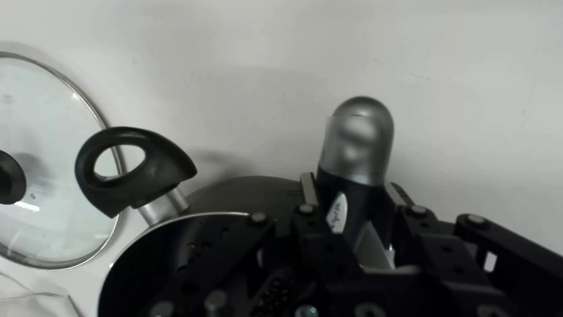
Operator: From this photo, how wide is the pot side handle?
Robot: 74 mm
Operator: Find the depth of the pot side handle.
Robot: 223 mm
